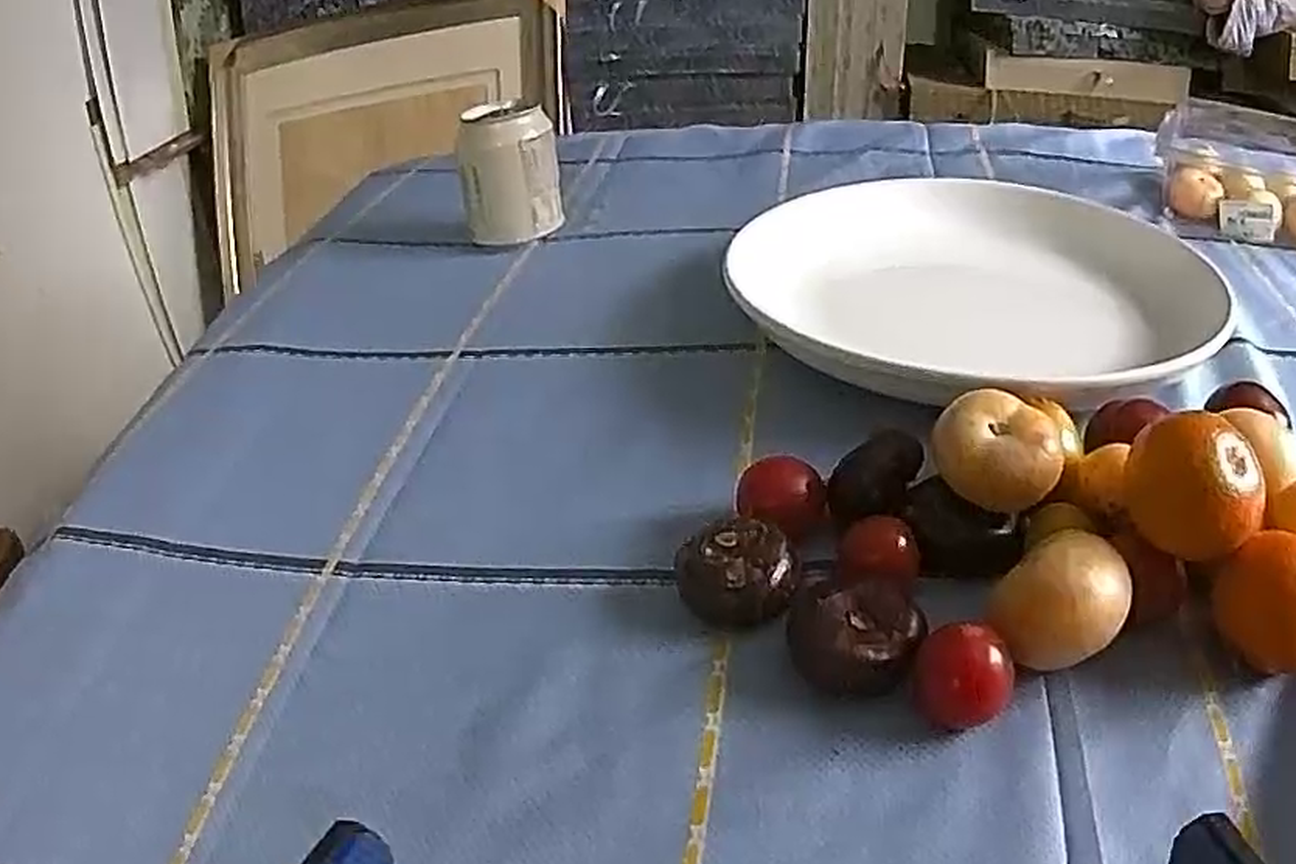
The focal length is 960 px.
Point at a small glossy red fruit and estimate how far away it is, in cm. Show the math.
Pixel: (967, 673)
Edge pixels: (915, 693), (1012, 657)
Size in pixels = √((1012 - 915)² + (693 - 657)²) = 103 px
True size ≈ 3.0 cm
Depth = focal length · true size / size in pixels = 960 · 3.0 / 103 = 28.0 cm
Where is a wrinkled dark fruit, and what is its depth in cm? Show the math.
Pixel: (734, 567)
Edge pixels: (676, 571), (797, 571)
Size in pixels = 797 - 676 = 121 px
True size ≈ 4.0 cm
Depth = focal length · true size / size in pixels = 960 · 4.0 / 121 = 31.7 cm
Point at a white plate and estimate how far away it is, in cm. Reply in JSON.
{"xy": [906, 286], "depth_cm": 50.6}
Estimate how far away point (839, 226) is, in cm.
53.1
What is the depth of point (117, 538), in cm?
34.6
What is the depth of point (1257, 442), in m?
0.333
